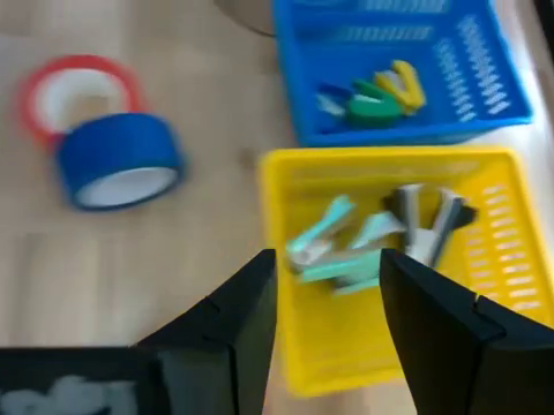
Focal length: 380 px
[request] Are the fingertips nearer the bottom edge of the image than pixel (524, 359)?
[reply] No.
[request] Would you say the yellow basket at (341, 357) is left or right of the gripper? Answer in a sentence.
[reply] The side of the gripper that the yellow basket at (341, 357) is on is the right.
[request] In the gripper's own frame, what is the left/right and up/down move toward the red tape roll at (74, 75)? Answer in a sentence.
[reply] The alignment correction needed for the red tape roll at (74, 75) in gripper coordinates is 143 mm left and 51 mm up.
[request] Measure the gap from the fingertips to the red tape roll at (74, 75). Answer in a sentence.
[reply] From the end effector fingertips to the red tape roll at (74, 75) it is 203 mm.
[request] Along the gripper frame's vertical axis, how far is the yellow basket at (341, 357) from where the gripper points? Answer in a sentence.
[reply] For the arm to point straight at the yellow basket at (341, 357), its up/down shift in the gripper's own frame is 104 mm down.
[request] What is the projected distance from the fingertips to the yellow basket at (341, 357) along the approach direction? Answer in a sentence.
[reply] In the pointing direction, the distance still to close between the jaws and the yellow basket at (341, 357) is 78 mm.
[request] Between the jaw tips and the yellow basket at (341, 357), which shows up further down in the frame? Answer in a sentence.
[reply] The yellow basket at (341, 357) is further down in the frame.
